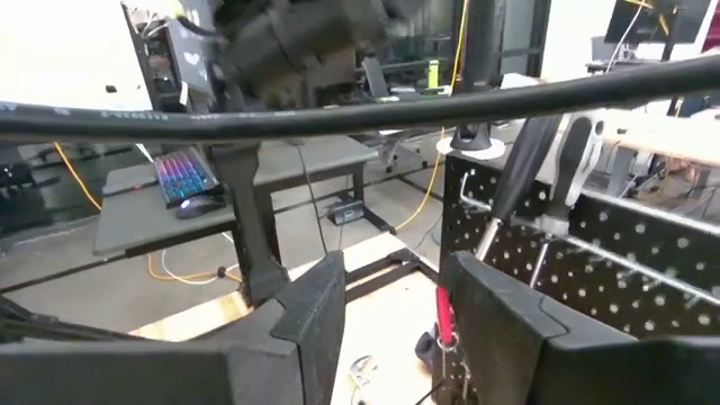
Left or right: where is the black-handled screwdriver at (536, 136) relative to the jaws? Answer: right
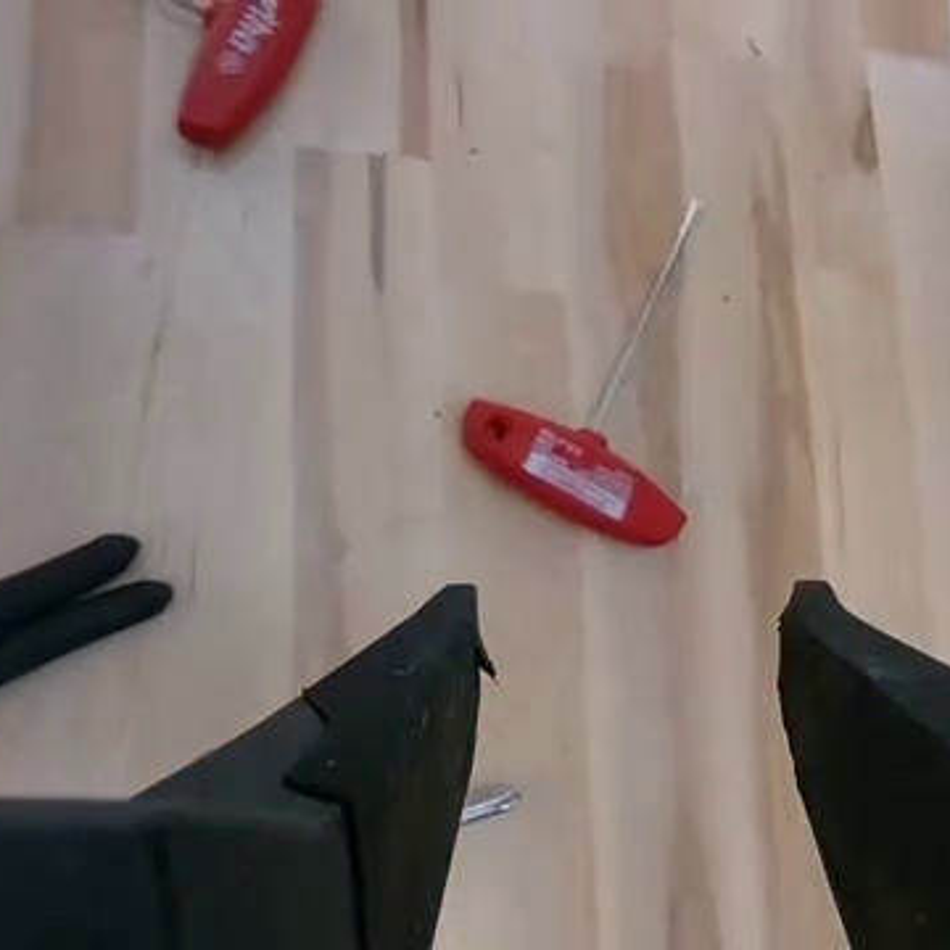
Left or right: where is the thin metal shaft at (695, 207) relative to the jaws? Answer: right
